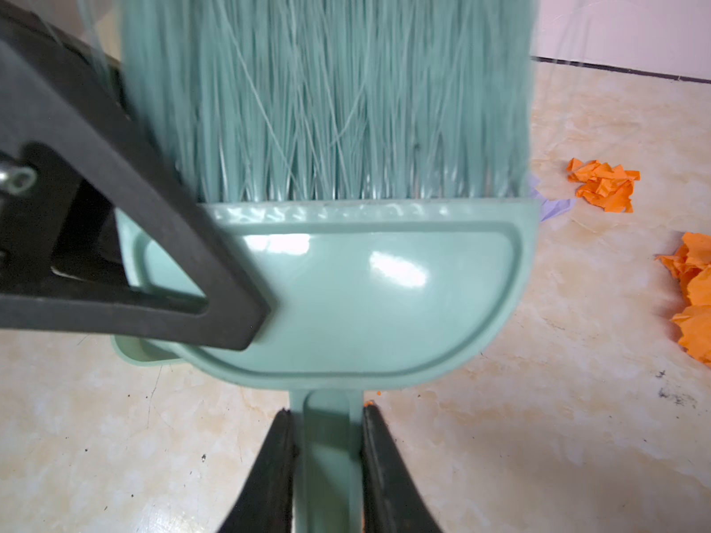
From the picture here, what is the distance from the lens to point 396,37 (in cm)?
6.9

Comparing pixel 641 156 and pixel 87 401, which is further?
pixel 641 156

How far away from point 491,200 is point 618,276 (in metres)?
0.324

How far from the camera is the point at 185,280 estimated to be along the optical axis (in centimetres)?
7.5

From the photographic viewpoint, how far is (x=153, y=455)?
0.246 metres

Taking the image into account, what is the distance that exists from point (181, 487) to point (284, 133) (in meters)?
0.288

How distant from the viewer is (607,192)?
34.1cm

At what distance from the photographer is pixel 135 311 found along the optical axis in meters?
0.071

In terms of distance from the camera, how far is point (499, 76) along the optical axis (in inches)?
2.95

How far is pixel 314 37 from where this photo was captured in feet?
0.219

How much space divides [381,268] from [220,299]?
1.63 inches

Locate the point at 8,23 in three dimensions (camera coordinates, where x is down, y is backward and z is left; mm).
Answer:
(-42, -48, 65)

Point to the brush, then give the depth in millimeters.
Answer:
(351, 286), 83 millimeters

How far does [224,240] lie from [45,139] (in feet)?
0.128

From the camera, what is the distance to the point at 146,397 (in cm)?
26.3

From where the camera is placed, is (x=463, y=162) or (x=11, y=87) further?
(x=463, y=162)

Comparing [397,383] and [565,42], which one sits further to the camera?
[565,42]

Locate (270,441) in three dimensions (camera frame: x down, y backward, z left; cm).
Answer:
(4.2, -7.7, 2.2)
